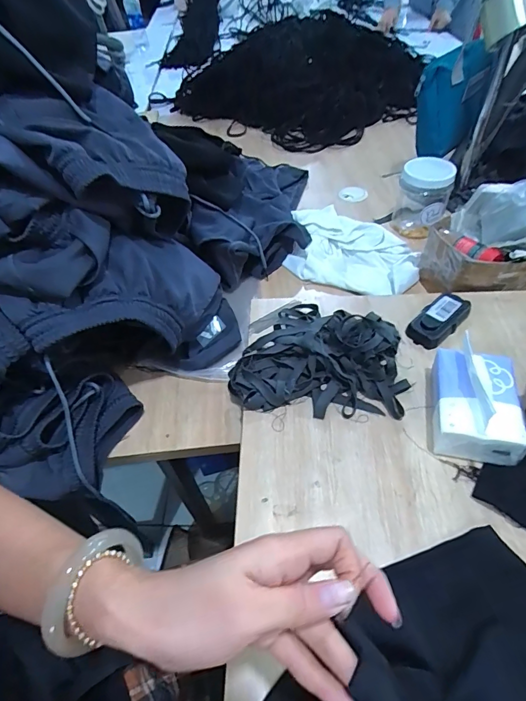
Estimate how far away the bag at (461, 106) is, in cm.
77.6
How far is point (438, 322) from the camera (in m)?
0.559
